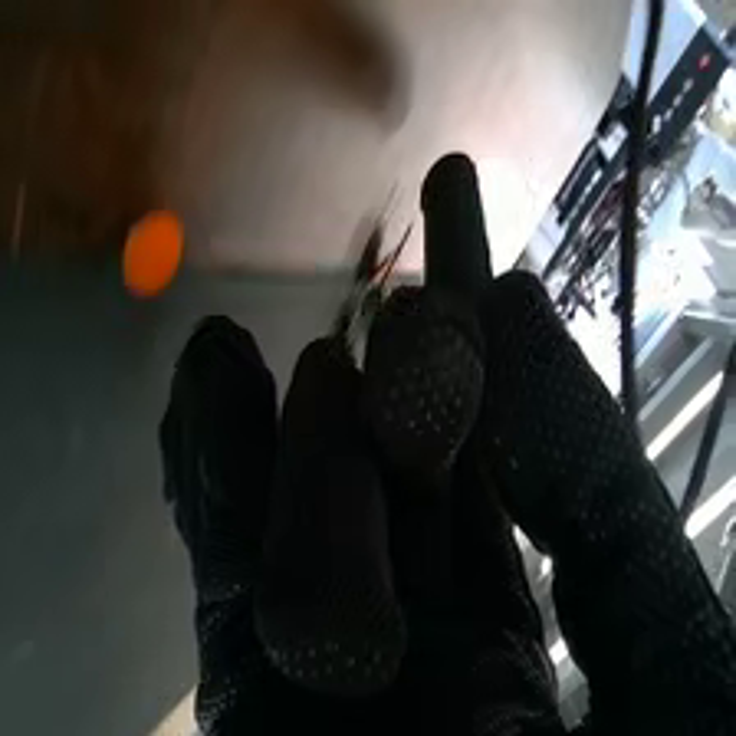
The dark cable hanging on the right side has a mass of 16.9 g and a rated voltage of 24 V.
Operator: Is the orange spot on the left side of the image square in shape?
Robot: No, the orange spot is oval rather than square.
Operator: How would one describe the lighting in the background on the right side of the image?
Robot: Very bright and partly overexposed.
Operator: ok so the spot at column 251, row 317 and the thin dark stem near column 372, row 251, which one is further away from the camera in this shot
Robot: The thin dark stem near column 372, row 251.
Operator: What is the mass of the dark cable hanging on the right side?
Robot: The mass of the dark cable is 16.9 g.
Operator: Can you see whether the spot at column 320, row 307 or the spot at column 356, row 106 is farther from the camera?
Robot: The spot at column 320, row 307.
Operator: please estimate depth for the spot at column 44, row 652
Robot: About 0.137 metres.
Operator: distance from camera to the spot at column 126, row 507?
Robot: About 0.129 metres.
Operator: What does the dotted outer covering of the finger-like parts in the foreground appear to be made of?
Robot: It appears to be made of a textured fabric or rubber-like material.
